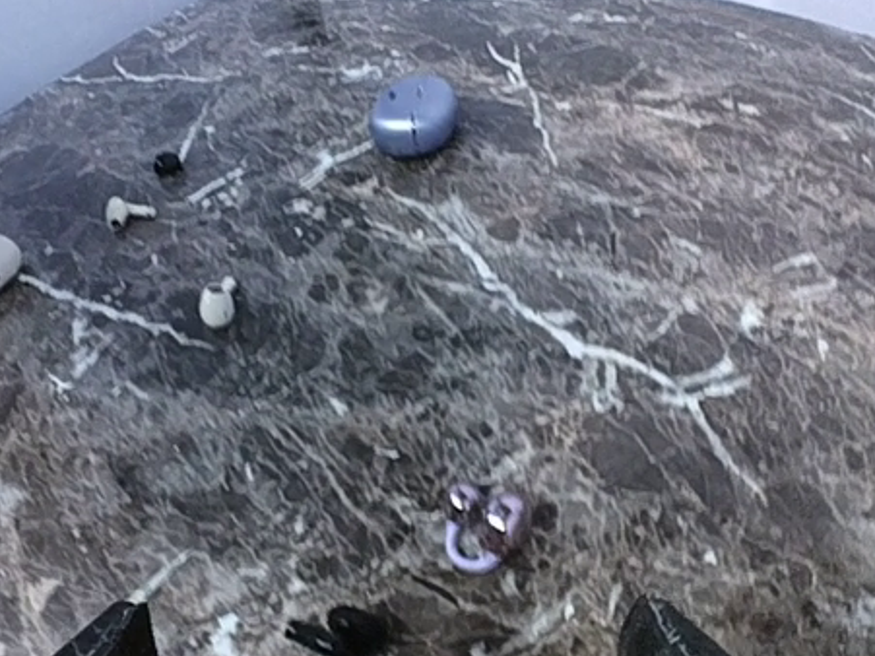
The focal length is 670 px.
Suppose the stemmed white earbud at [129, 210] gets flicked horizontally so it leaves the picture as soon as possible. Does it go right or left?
left
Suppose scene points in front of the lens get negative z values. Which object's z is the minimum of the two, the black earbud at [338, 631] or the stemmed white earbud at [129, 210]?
the stemmed white earbud
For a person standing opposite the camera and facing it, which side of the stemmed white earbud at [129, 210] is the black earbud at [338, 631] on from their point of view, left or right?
left
